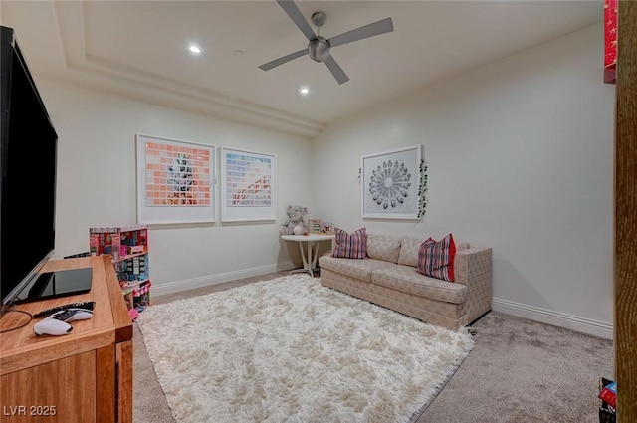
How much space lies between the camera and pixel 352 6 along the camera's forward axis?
2.02 m

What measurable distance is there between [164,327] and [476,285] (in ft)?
9.65

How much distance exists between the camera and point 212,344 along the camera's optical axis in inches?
82.6

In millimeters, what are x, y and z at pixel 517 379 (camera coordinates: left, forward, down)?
(-1285, 1708, 1089)

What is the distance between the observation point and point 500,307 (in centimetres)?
276

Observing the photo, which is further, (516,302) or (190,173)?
(190,173)

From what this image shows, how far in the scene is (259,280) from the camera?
4.00 meters

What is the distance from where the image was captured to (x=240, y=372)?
5.77ft

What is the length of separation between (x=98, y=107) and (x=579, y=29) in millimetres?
4866

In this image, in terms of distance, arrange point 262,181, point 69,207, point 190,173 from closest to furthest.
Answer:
1. point 69,207
2. point 190,173
3. point 262,181

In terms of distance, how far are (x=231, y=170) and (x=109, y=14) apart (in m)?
2.20

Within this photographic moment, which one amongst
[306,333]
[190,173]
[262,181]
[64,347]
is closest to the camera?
[64,347]

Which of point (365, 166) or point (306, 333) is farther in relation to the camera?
point (365, 166)

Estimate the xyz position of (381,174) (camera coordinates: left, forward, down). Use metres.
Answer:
(-0.92, 3.85, -0.54)

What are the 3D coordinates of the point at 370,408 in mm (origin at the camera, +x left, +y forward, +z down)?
(-286, 1446, 1080)

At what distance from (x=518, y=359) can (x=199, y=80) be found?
4041 millimetres

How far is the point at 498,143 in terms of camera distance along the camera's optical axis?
2.78 meters

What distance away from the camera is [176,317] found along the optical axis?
260 cm

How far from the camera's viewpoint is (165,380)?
1.69 meters

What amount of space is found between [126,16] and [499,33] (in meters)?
3.11

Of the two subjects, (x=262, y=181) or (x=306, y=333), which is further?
(x=262, y=181)

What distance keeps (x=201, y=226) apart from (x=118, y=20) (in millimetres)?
2406

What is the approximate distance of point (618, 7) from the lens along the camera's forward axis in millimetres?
384
